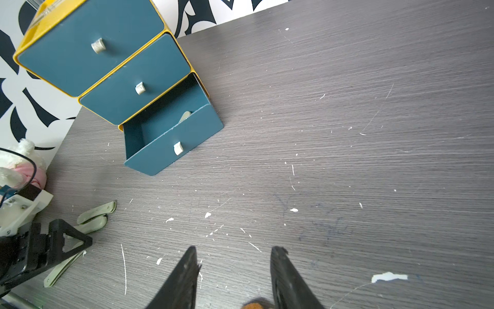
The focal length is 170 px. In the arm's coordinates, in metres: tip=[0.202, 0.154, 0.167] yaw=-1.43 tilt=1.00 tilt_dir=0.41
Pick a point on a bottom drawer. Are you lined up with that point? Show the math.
Bottom drawer: at (153, 131)
Going straight down, the gripper lands at: (286, 254)
Offset right in the picture ≈ -0.280 m
Offset up in the picture ≈ 0.241 m
Picture right, in the arm's axes = (cos(yaw), sin(yaw)) = (cos(-1.43), sin(-1.43)) = (0.140, -0.990)
Picture up, in the arm's axes = (-sin(yaw), cos(yaw)) = (0.990, 0.140)
Move = offset right × picture right + offset up × picture up = -0.280 × (0.140, -0.990) + 0.241 × (0.990, 0.140) = (0.199, 0.311) m
New position = tip + move = (0.202, 0.154) + (0.199, 0.311) = (0.401, 0.465) m
Distance to move = √(0.199² + 0.311²) = 0.369 m
Lined up (within 0.02 m)? 0.369 ≥ 0.02, so no
